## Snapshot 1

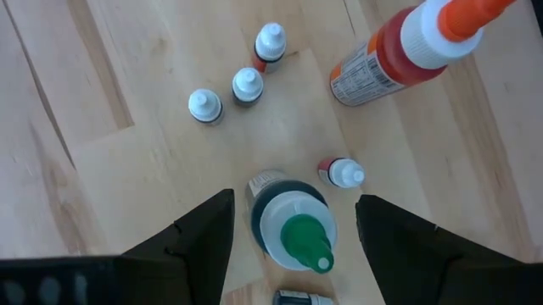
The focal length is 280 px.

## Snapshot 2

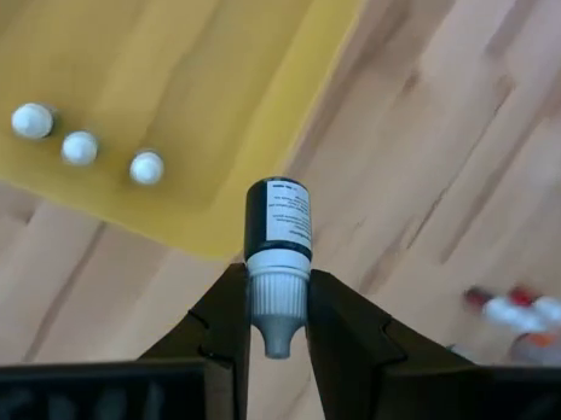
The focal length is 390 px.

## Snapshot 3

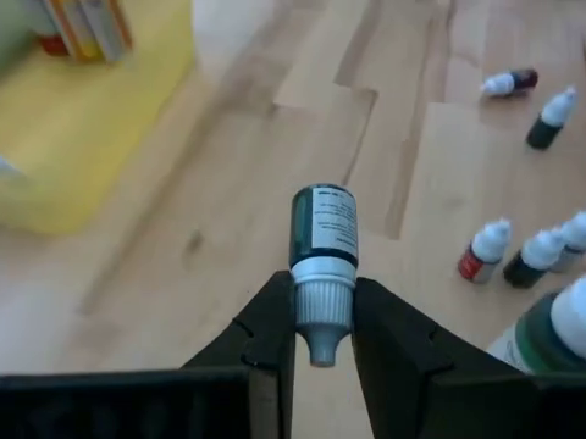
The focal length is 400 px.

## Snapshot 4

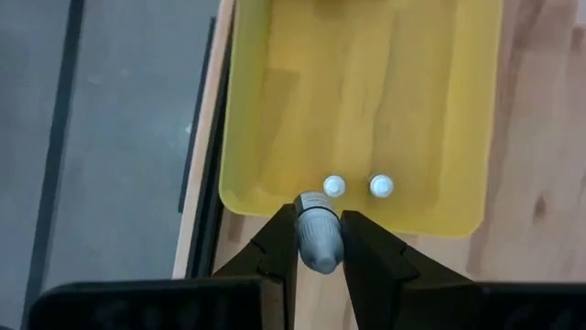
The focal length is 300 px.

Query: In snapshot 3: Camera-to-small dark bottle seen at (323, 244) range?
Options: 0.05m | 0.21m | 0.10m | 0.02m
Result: 0.10m
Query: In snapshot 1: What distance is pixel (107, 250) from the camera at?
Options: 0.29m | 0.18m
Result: 0.18m
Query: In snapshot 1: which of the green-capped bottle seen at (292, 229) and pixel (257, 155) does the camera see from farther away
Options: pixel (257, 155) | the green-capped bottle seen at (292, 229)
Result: pixel (257, 155)
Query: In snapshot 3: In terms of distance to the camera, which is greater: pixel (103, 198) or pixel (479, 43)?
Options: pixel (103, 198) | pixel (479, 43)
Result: pixel (479, 43)
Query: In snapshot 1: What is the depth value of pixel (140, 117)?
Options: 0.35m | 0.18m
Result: 0.18m
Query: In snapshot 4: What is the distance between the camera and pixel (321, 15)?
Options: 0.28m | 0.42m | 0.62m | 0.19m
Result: 0.28m
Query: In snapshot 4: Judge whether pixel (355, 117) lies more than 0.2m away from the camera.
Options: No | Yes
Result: Yes
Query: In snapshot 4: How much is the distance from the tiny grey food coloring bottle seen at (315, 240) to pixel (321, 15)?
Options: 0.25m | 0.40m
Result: 0.25m
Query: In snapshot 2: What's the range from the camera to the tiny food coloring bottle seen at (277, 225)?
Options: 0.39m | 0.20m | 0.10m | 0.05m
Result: 0.10m
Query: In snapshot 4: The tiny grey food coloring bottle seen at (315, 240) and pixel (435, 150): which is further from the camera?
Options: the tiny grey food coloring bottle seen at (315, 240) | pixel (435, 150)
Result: pixel (435, 150)
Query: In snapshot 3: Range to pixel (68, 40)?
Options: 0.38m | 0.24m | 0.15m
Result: 0.38m
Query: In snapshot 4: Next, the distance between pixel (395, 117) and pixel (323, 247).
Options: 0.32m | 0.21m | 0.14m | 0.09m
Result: 0.21m
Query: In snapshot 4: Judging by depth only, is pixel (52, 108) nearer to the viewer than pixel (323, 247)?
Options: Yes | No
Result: No
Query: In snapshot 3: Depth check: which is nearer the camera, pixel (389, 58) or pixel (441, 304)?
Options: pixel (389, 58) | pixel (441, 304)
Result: pixel (441, 304)
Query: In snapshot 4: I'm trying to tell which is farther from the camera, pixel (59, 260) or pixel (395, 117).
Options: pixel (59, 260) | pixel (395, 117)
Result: pixel (59, 260)
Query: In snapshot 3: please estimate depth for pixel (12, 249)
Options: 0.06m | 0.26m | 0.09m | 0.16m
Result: 0.26m
